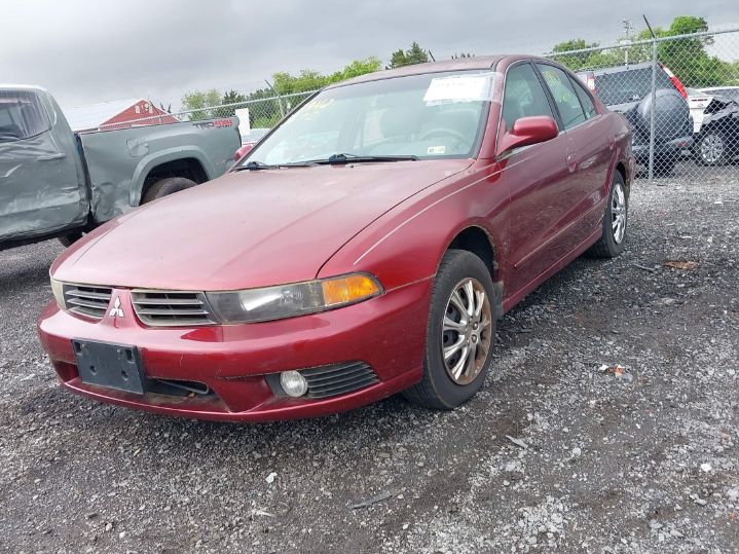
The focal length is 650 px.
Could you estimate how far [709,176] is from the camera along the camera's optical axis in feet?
29.7

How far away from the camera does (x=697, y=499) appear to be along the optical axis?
2225mm

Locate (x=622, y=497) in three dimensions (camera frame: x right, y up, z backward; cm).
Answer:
(89, -77, -227)

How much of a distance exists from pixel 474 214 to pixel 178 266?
131 centimetres

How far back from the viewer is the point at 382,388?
8.25 ft

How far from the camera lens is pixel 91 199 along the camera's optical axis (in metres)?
6.22

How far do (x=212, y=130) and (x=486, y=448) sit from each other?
5391 mm

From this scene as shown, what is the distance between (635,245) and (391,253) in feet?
12.2

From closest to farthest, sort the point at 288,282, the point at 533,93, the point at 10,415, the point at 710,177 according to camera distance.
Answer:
the point at 288,282 → the point at 10,415 → the point at 533,93 → the point at 710,177

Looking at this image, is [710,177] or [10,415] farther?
[710,177]

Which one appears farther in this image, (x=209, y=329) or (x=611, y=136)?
(x=611, y=136)

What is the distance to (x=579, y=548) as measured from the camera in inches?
80.8

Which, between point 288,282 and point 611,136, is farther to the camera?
point 611,136

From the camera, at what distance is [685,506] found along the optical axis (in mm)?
2195

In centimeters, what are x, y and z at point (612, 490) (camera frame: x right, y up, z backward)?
(87, -76, -231)

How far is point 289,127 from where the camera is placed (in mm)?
4121

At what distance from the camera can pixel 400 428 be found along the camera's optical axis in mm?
2850

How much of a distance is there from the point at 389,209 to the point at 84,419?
74.2 inches

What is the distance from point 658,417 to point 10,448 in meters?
2.92

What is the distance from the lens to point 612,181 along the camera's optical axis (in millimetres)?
4764

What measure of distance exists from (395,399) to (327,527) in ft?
2.99

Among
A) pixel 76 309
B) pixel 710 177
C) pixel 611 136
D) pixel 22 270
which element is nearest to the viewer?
pixel 76 309

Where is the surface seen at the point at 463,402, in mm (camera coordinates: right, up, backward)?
(426, -571, -2958)
